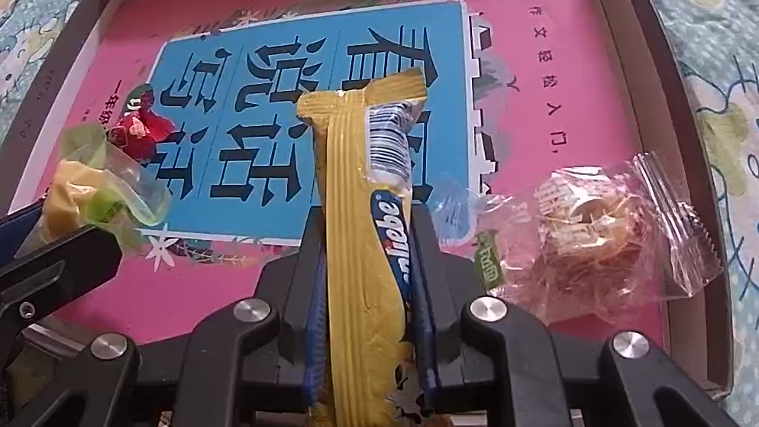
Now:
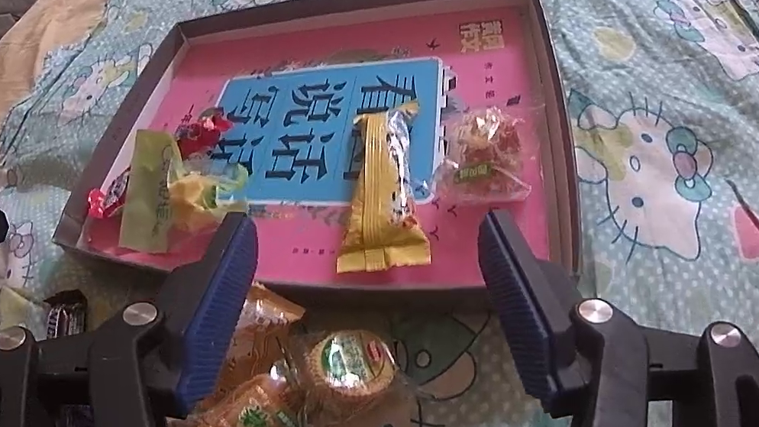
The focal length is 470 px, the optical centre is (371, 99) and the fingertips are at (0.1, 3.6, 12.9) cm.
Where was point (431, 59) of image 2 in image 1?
[450, 2]
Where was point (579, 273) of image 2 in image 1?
[727, 393]
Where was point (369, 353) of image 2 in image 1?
out of view
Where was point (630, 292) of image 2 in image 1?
out of view
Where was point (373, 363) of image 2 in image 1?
out of view
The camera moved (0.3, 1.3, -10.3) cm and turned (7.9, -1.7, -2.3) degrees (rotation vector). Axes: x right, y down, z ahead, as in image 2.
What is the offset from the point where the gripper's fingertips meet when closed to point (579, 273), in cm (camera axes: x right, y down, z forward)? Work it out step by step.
Same point in image 1: (727, 393)
Lens distortion: too large to triangulate
Depth ≈ 16.1 cm
Right of the camera ≈ 8.1 cm
Down from the camera ≈ 6.8 cm
From the fingertips = (right, down, depth) − fingertips = (8.1, 6.8, 16.1) − (0.1, 3.6, 12.9) = (8.0, 3.2, 3.2) cm
If I closed now, would that point be between the fingertips? no
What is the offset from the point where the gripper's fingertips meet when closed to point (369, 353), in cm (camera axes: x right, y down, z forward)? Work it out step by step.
Same point in image 1: out of view, so can't triangulate
Depth ≈ 16.9 cm
Right of the camera ≈ 0.0 cm
Down from the camera ≈ 10.2 cm
From the fingertips = (right, down, depth) − fingertips = (0.0, 10.2, 16.9) − (0.1, 3.6, 12.9) = (-0.1, 6.6, 4.0) cm
If I closed now, would that point be between the fingertips? no
